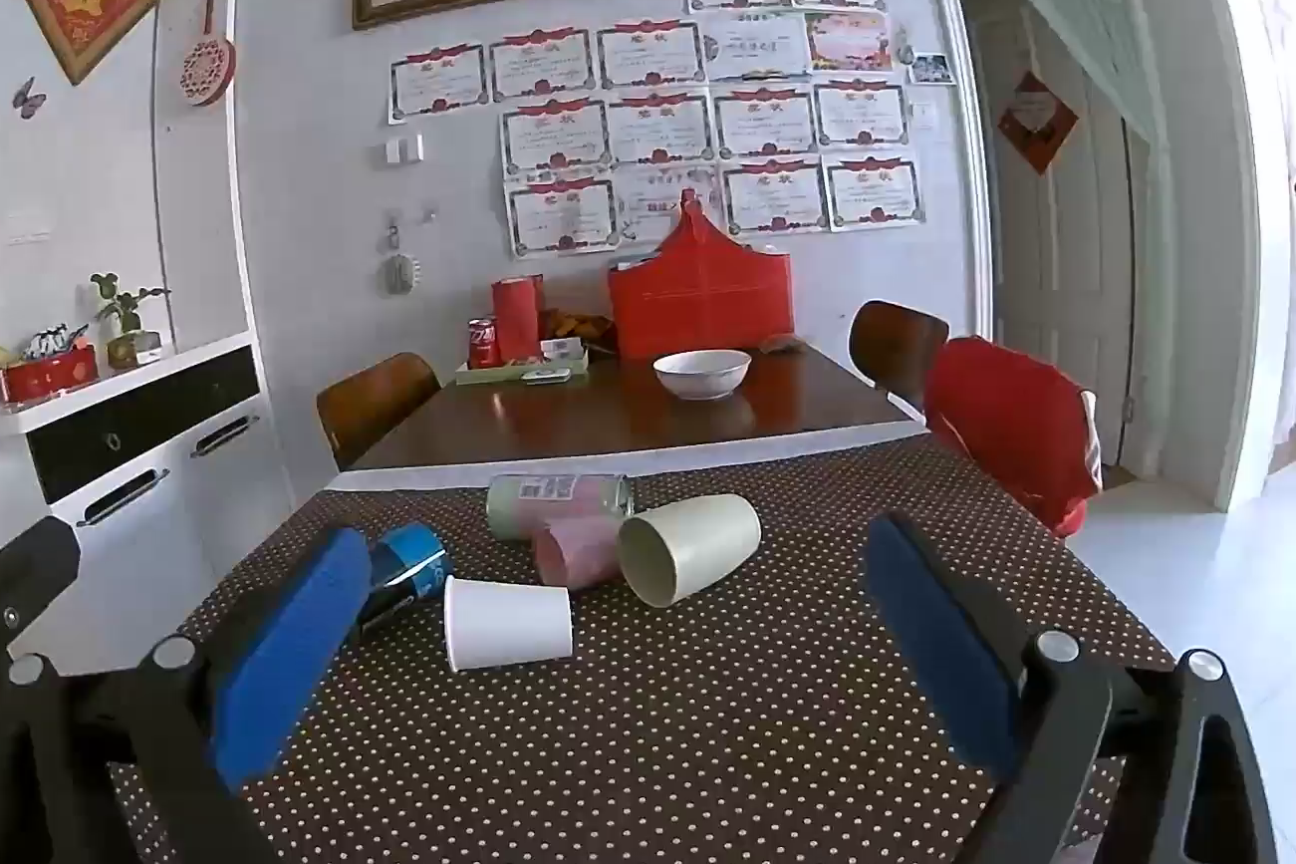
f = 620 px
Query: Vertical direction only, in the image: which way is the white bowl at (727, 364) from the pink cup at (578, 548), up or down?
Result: up
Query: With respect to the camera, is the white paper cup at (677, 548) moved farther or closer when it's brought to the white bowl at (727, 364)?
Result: farther
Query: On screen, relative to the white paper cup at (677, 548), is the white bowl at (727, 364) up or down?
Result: up
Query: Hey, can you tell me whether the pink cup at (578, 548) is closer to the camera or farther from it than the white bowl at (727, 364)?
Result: closer
